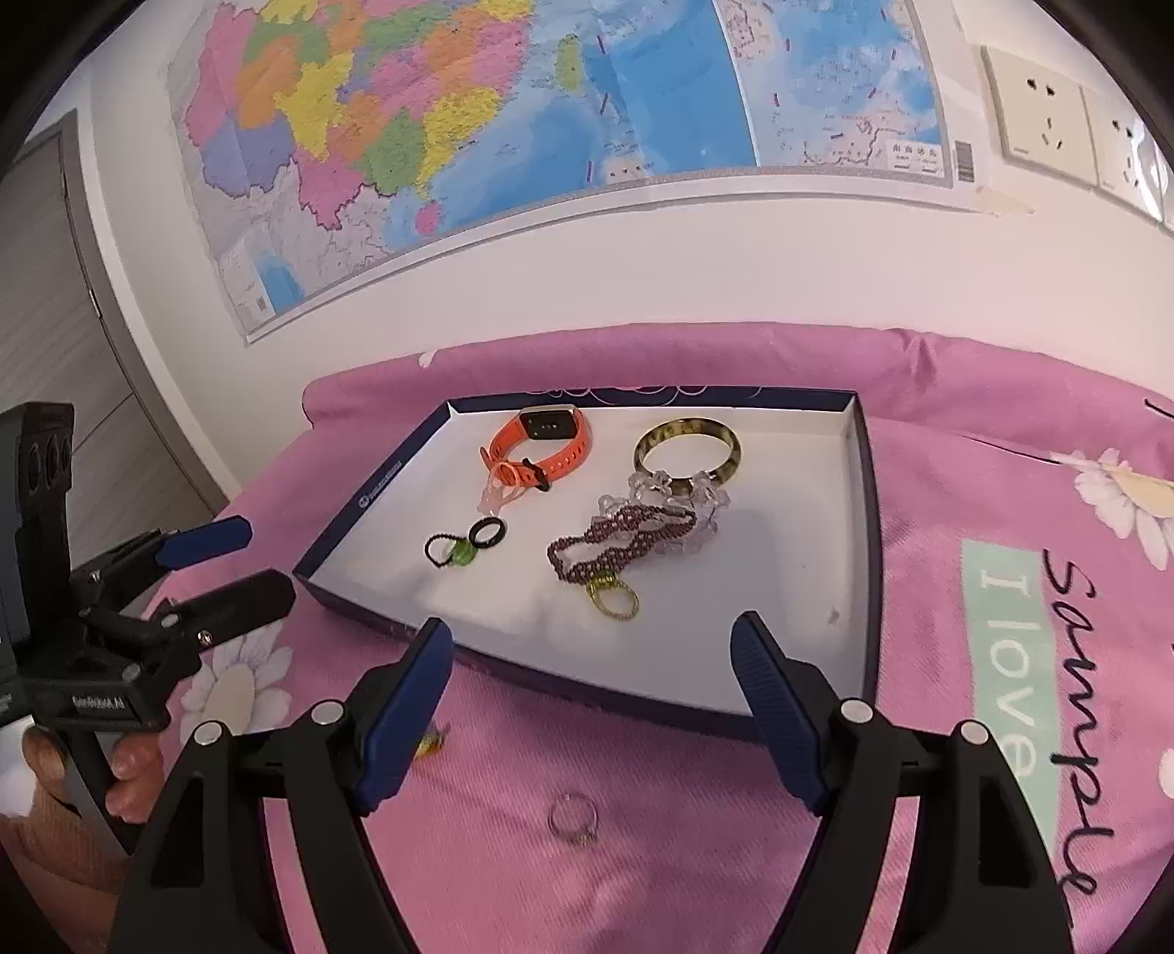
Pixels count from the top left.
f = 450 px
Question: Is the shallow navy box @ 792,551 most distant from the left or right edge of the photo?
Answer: left

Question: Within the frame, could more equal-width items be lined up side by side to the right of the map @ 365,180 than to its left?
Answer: yes

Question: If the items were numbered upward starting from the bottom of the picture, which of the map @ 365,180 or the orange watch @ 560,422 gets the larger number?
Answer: the map

